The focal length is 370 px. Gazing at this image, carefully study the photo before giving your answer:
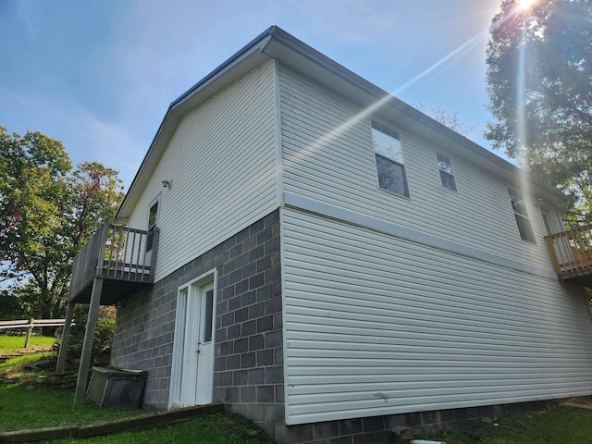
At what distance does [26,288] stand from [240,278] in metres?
23.4

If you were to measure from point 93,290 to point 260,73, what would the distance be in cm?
598

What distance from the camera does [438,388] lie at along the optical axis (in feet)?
20.2

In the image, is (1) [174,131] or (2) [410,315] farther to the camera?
(1) [174,131]

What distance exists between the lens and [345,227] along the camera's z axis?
235 inches

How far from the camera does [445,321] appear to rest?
6906 mm

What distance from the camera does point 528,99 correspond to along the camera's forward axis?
1436 cm

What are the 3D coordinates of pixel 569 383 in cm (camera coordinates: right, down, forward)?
(683, 404, 916)

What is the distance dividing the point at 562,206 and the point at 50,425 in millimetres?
14986

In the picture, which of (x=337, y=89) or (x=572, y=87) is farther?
(x=572, y=87)

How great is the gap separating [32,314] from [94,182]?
8.87 metres

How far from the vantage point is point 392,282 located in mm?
6270

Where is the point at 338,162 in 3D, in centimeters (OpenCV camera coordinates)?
(75, -106, 648)

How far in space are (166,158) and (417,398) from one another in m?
8.69

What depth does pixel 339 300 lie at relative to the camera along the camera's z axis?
5.35 meters

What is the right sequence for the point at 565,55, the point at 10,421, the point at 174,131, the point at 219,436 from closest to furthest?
the point at 219,436 → the point at 10,421 → the point at 174,131 → the point at 565,55

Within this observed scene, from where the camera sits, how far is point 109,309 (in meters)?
22.4

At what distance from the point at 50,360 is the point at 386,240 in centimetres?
1226

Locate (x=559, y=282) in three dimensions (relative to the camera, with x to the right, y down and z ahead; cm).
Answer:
(763, 176, 1062)

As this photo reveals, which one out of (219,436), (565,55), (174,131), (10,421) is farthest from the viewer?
(565,55)

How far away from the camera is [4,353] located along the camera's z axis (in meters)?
13.6

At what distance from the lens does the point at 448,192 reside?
862 centimetres
